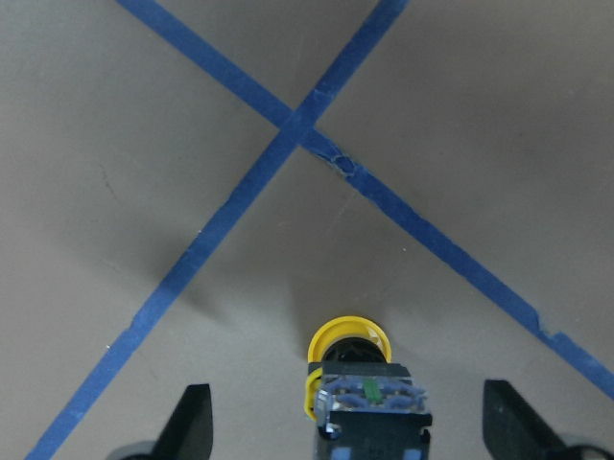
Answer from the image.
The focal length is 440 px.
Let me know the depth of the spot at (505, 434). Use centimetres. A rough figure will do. 13 cm
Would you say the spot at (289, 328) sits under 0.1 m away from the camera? No
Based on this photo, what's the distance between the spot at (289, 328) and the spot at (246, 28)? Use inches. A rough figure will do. 5 in
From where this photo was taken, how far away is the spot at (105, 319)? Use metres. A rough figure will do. 0.20 m
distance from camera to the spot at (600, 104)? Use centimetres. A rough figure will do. 20 cm
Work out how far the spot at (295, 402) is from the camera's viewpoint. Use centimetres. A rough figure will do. 21 cm
